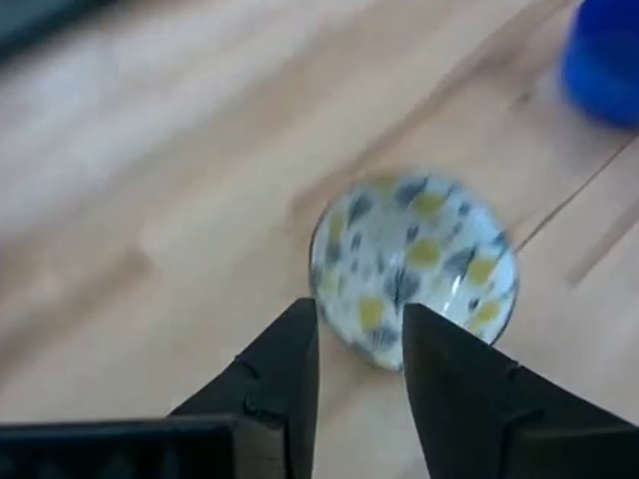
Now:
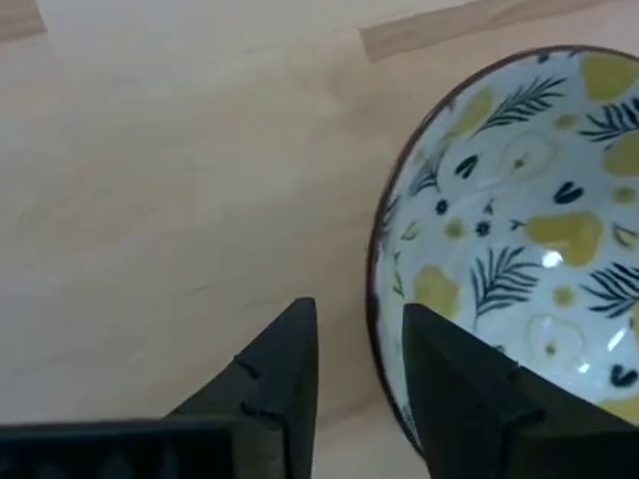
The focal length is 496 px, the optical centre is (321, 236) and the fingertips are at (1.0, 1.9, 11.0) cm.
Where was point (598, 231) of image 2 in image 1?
[436, 244]
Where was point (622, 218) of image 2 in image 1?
[441, 234]
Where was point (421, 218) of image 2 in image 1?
[346, 273]
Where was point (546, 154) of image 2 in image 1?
[390, 221]
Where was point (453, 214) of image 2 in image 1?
[362, 265]
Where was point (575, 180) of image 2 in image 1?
[411, 226]
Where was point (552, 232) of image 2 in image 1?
[416, 255]
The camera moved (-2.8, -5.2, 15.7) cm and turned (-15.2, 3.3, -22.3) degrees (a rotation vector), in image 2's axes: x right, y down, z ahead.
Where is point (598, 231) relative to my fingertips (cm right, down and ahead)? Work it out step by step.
Same point in image 1: (436, 244)
Lens distortion: small
With the camera's turn undone = (436, 244) rotated by (15.2, -3.3, 22.3) degrees = (423, 153)
Parallax in x = 423 - 598 = -175 px
Pixels from centre = 423 - 321 = 102 px
Depth = (focal length * move right - pixels from centre * move ahead) / parallax = (496 * (-2.8) - 102 * 15.7) / (-175) = (-1388.8 - 1601.4) / (-175) = -2990.2 / (-175) = 17.1 cm
Right of the camera = (x - centre x) * depth / focal length = (598 - 321) * 17.1 / 496 = 9.5 cm
Down from the camera = (y - centre y) * depth / focal length = (231 - 236) * 17.1 / 496 = -0.2 cm
Offset = (right, down, depth) - fingertips = (9.5, -0.2, 17.1) - (1.0, 1.9, 11.0) = (8.5, -2.1, 6.1) cm
Between the fingers? no
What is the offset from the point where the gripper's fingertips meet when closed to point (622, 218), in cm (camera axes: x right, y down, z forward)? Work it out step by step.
Same point in image 1: (441, 234)
Lens distortion: small
With the camera's turn undone = (441, 234) rotated by (15.2, -3.3, 22.3) degrees = (432, 145)
Parallax in x = 432 - 622 = -190 px
Pixels from centre = 432 - 321 = 111 px
Depth = (focal length * move right - pixels from centre * move ahead) / parallax = (496 * (-2.8) - 111 * 15.7) / (-190) = (-1388.8 - 1742.7) / (-190) = -3131.5 / (-190) = 16.5 cm
Right of the camera = (x - centre x) * depth / focal length = (622 - 321) * 16.5 / 496 = 10.0 cm
Down from the camera = (y - centre y) * depth / focal length = (218 - 236) * 16.5 / 496 = -0.6 cm
Offset = (right, down, depth) - fingertips = (10.0, -0.6, 16.5) - (1.0, 1.9, 11.0) = (9.0, -2.5, 5.5) cm
Between the fingers? no
